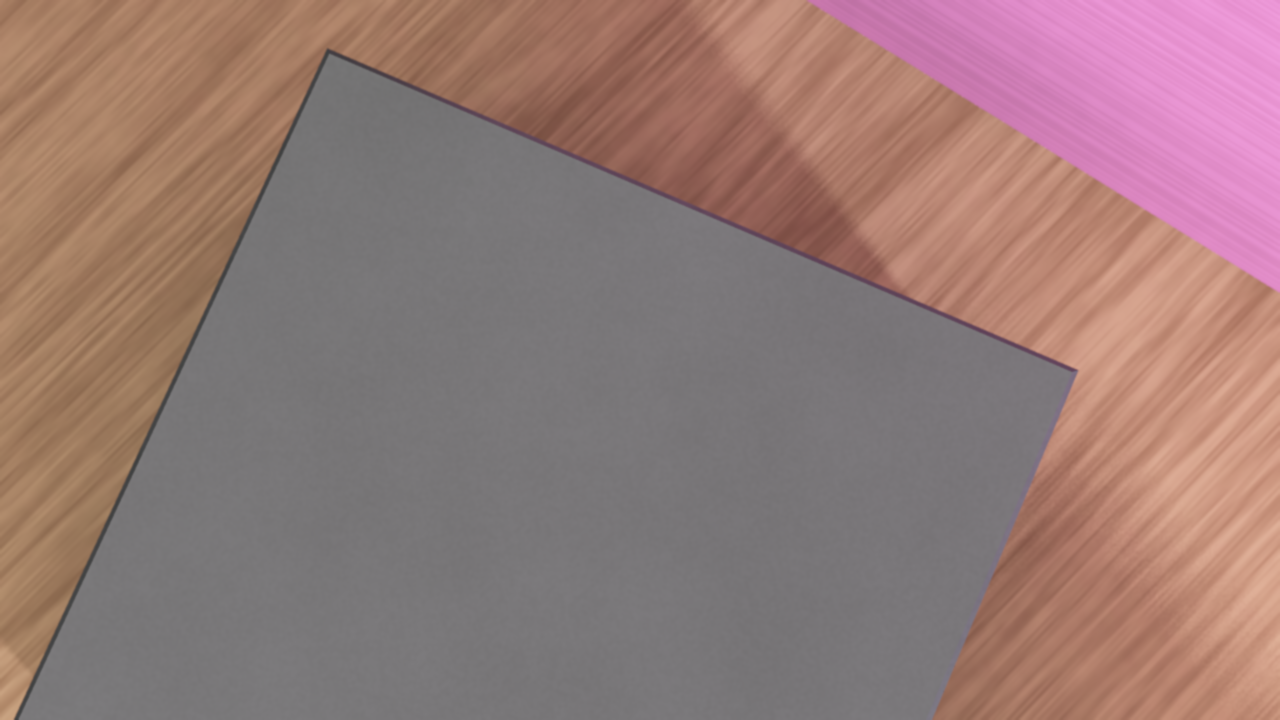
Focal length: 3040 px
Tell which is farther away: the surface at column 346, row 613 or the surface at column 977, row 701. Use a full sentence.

As for the surface at column 346, row 613 and the surface at column 977, row 701, the farther away is the surface at column 977, row 701.

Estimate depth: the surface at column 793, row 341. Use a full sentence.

The distance between the camera and the surface at column 793, row 341 comes out to 41.8cm.

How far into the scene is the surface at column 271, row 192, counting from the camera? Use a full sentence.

By my estimate, the surface at column 271, row 192 is 42.1cm from the camera.

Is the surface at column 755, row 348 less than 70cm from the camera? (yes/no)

Yes.

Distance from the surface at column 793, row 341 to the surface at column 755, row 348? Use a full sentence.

From the surface at column 755, row 348 to the surface at column 793, row 341 it is 0.5cm.

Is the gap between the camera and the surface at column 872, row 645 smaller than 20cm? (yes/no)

No.

